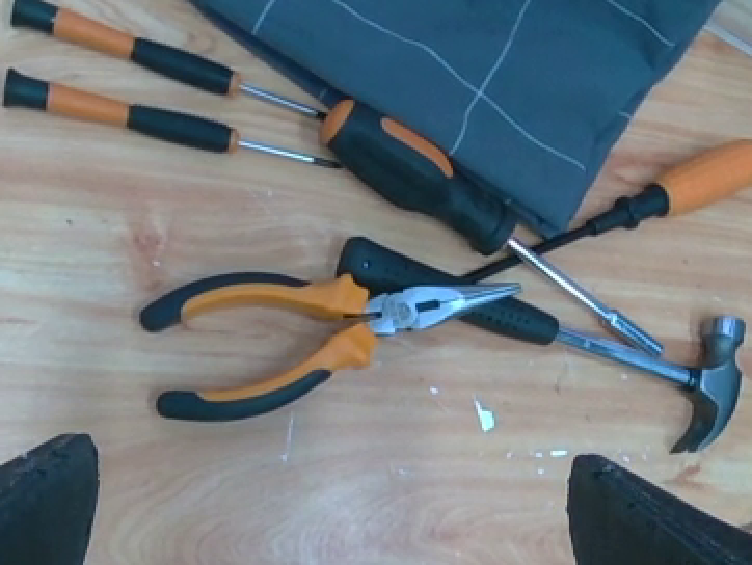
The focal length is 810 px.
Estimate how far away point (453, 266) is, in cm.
38.0
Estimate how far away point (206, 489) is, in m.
0.33
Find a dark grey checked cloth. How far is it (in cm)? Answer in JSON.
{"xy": [501, 1], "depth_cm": 37.2}
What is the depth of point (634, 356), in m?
0.40
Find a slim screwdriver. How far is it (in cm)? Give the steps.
Location: (183, 129)
Edges: (4, 86), (338, 162)
Size in the image = √((338 - 4)² + (162 - 86)²) = 343 px
Physical size ≈ 14.2 cm
Distance = focal length × physical size / size in the image = 810 × 14.2 / 343 = 33.5 cm
